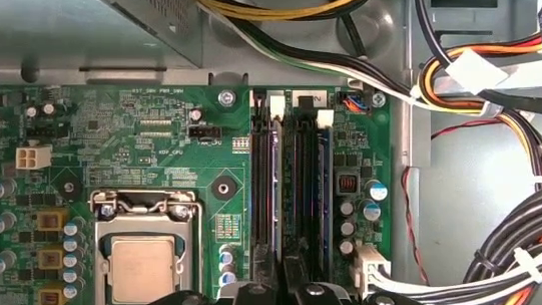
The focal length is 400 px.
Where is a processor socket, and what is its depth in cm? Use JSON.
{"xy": [139, 265], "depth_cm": 18.6}
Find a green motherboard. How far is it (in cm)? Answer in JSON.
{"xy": [135, 134], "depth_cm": 19.2}
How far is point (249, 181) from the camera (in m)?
0.19
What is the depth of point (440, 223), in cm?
20.3
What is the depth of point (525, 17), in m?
0.20
